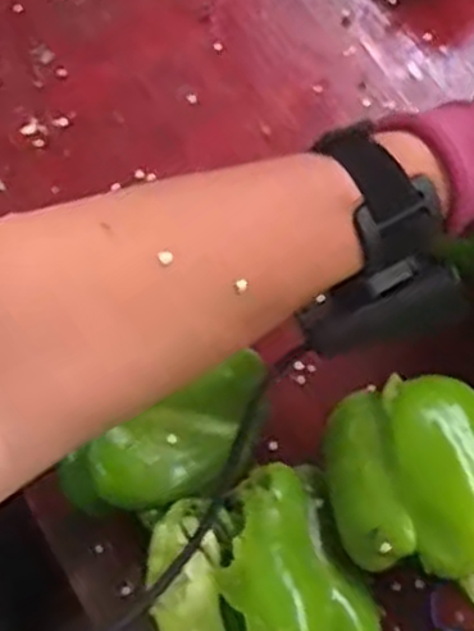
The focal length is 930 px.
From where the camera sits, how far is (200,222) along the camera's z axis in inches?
12.75

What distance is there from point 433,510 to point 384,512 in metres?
0.021

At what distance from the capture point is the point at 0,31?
652 millimetres

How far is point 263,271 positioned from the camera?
331mm

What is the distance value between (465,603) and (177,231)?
0.247m

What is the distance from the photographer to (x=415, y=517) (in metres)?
0.394

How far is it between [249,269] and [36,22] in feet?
1.336

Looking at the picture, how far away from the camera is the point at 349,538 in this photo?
0.402 m

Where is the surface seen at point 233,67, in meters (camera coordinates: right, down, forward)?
(-0.002, -0.162, 0.609)

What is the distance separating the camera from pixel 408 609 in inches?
17.68

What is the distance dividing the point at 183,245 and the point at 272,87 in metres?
0.314

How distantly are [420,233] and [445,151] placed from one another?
1.30 inches

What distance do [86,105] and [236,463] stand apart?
0.285 m

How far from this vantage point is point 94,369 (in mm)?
308

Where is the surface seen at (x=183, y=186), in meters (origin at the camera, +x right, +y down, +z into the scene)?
(-0.019, -0.047, 0.339)

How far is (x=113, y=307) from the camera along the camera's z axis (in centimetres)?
30.6

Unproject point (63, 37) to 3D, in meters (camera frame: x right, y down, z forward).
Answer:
(-0.117, -0.189, 0.644)

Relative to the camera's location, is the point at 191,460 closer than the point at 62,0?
Yes

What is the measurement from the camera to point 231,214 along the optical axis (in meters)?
0.330
